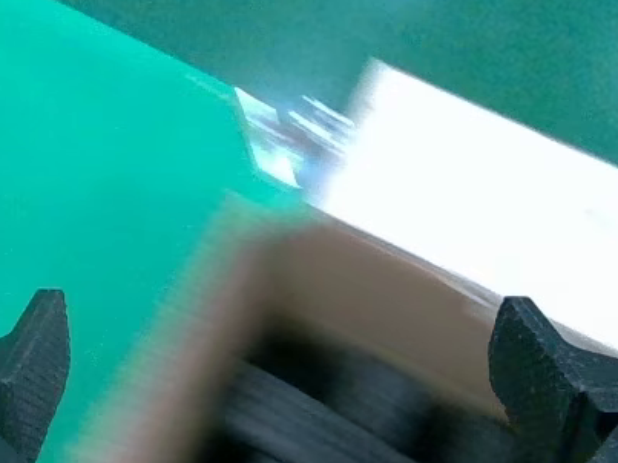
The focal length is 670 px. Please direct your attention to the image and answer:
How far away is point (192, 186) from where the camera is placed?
1.777 feet

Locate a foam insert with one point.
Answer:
(355, 454)

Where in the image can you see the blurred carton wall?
(201, 301)

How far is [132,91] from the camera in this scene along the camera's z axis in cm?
56.8

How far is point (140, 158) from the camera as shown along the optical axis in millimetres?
546

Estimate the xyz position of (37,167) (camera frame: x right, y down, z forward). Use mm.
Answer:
(-225, -53, 538)

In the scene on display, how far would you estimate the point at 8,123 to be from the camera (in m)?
0.55

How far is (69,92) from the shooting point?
0.56 metres

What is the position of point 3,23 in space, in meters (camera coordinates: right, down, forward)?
(-0.273, -0.186, 0.584)

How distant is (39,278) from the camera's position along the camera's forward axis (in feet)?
1.66

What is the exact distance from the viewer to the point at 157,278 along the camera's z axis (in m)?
0.51

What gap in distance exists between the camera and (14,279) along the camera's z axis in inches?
19.79

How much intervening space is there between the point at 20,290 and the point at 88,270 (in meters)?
0.06
